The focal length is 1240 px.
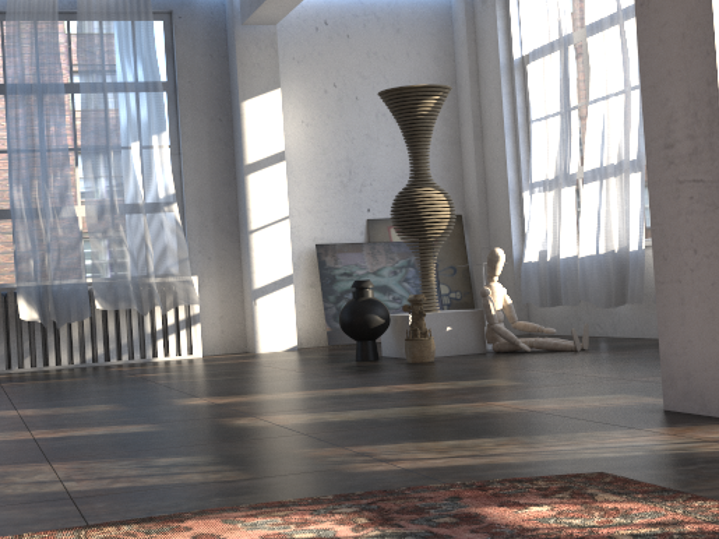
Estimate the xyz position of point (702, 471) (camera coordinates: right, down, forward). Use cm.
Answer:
(104, 61, 380)

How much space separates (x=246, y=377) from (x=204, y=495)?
5.43m

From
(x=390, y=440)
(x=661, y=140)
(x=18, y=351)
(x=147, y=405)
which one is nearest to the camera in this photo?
(x=390, y=440)

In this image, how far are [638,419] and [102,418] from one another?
3.02 metres

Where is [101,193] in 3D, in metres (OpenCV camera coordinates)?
(-2.67, -0.78, 12.65)

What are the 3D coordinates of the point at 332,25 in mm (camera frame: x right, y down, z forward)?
(-303, -2737, 13862)

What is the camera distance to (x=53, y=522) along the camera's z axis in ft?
11.7

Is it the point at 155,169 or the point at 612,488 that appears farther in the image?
the point at 155,169

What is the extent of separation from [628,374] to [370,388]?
1545 millimetres

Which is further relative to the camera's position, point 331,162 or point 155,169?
point 331,162

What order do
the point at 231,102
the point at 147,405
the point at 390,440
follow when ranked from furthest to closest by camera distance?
1. the point at 231,102
2. the point at 147,405
3. the point at 390,440

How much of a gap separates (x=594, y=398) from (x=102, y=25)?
837 cm

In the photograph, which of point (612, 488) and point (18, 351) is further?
point (18, 351)

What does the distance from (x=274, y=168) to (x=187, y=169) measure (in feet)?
3.11

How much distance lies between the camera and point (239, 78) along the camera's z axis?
13118 mm

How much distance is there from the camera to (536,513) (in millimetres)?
3209

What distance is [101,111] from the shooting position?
1278 cm

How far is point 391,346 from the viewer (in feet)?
35.4

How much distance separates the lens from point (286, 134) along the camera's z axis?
44.8 feet

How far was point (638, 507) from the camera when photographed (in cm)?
323

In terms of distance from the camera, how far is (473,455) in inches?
174

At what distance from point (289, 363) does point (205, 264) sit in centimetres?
288

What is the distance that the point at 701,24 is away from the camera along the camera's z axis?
16.6 feet
